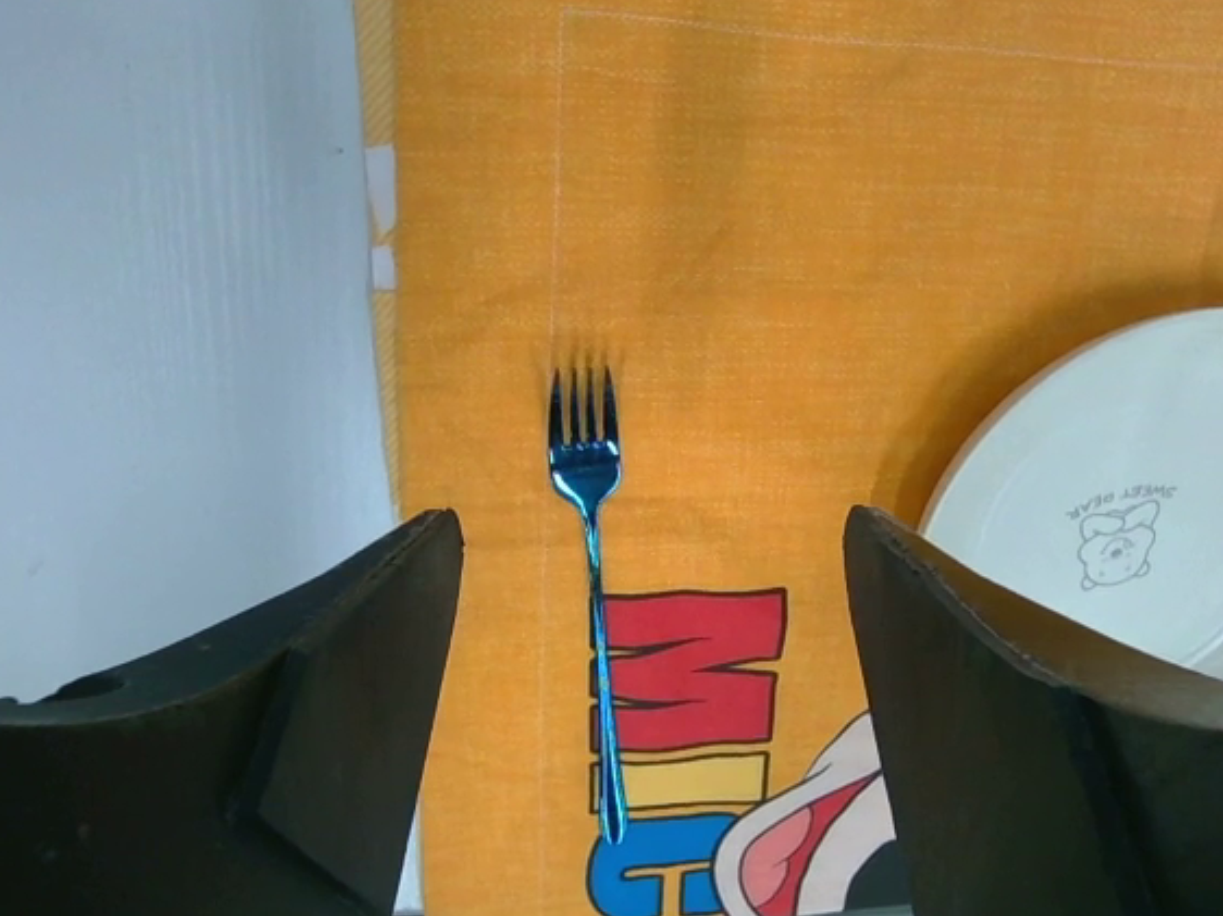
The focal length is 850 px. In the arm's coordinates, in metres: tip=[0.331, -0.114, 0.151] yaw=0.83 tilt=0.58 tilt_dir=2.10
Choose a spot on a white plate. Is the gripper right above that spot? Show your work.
White plate: pixel (1139, 490)
Spot straight below the gripper: (576, 352)
Offset right in the image: about 0.214 m
Offset up in the image: about -0.065 m
Image right, in the arm's axes = (cos(yaw), sin(yaw)) = (cos(0.83), sin(0.83)) = (0.675, 0.738)
Image up, in the arm's axes = (-sin(yaw), cos(yaw)) = (-0.738, 0.675)
Move = offset right * image right + offset up * image up = 0.214 * (0.675, 0.738) + (-0.065) * (-0.738, 0.675) = (0.192, 0.114) m
Target = tip + move = (0.331, -0.114) + (0.192, 0.114) = (0.523, 0.000) m
Length of the move = sqrt(0.192^2 + 0.114^2) = 0.223 m
Lined up (within 0.02 m)? 0.223 >= 0.02, so no
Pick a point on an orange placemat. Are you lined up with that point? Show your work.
Orange placemat: pixel (834, 159)
Spot straight below the gripper: (576, 352)
Offset right in the image: about 0.083 m
Offset up in the image: about 0.058 m
Image right, in the arm's axes = (cos(yaw), sin(yaw)) = (cos(0.83), sin(0.83)) = (0.675, 0.738)
Image up, in the arm's axes = (-sin(yaw), cos(yaw)) = (-0.738, 0.675)
Move = offset right * image right + offset up * image up = 0.083 * (0.675, 0.738) + 0.058 * (-0.738, 0.675) = (0.013, 0.100) m
Target = tip + move = (0.331, -0.114) + (0.013, 0.100) = (0.344, -0.014) m
Length of the move = sqrt(0.013^2 + 0.100^2) = 0.101 m
Lined up (within 0.02 m)? 0.101 >= 0.02, so no
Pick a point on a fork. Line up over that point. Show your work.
Fork: pixel (582, 458)
Spot straight below the gripper: (576, 352)
Offset right in the image: about 0.001 m
Offset up in the image: about -0.037 m
Image right, in the arm's axes = (cos(yaw), sin(yaw)) = (cos(0.83), sin(0.83)) = (0.675, 0.738)
Image up, in the arm's axes = (-sin(yaw), cos(yaw)) = (-0.738, 0.675)
Move = offset right * image right + offset up * image up = 0.001 * (0.675, 0.738) + (-0.037) * (-0.738, 0.675) = (0.028, -0.024) m
Target = tip + move = (0.331, -0.114) + (0.028, -0.024) = (0.359, -0.138) m
Length of the move = sqrt(0.028^2 + (-0.024)^2) = 0.037 m
Lined up to begin with (within 0.02 m)? 0.037 >= 0.02, so no
